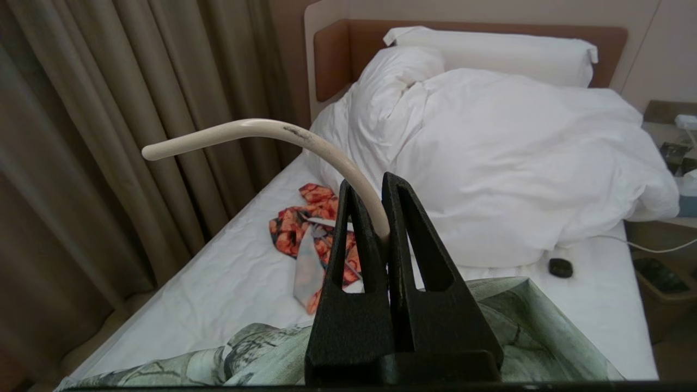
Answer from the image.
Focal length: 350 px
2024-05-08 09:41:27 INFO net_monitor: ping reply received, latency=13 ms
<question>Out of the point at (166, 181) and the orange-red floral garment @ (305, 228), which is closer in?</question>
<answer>the orange-red floral garment @ (305, 228)</answer>
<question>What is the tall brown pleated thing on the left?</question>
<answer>A curtain</answer>
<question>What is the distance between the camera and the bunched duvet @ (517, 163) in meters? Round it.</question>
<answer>around 0.87 metres</answer>
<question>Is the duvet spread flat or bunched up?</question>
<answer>The duvet is bunched up in a heap.</answer>
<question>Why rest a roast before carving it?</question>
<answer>Resting helps the meat hold on to its juices when it is cut.</answer>
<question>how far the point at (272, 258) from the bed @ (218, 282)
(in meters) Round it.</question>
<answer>around 0.16 metres</answer>
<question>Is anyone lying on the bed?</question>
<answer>No, nobody is visible</answer>
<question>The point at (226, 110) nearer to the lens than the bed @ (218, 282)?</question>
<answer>no</answer>
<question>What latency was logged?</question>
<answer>13 ms</answer>
